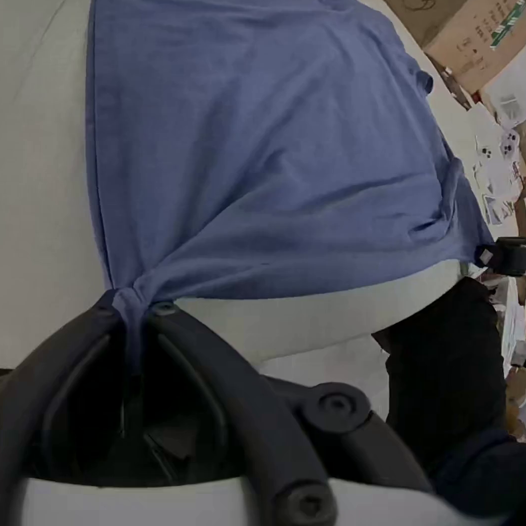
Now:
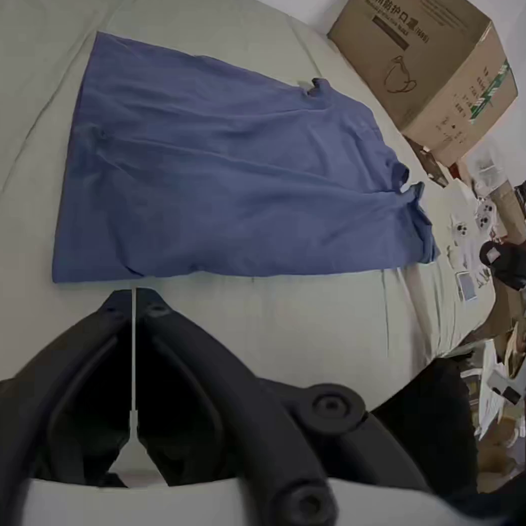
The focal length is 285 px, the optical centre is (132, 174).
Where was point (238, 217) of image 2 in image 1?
[267, 94]
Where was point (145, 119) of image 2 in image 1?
[163, 10]
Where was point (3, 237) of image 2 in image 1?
[29, 121]
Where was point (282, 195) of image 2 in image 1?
[309, 80]
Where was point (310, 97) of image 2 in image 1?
[327, 0]
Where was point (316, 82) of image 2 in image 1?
out of view
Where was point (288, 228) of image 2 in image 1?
[318, 110]
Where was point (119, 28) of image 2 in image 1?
out of view
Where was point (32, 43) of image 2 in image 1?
out of view
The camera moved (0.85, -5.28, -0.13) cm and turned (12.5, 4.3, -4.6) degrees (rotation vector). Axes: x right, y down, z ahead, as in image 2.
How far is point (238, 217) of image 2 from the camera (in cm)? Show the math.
Match in image 1: (267, 94)
Lens distortion: too large to triangulate
Estimated depth ~ 26.7 cm
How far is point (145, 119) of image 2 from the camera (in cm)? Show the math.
Match in image 1: (163, 10)
Lens distortion: too large to triangulate
Estimated depth ~ 31.9 cm
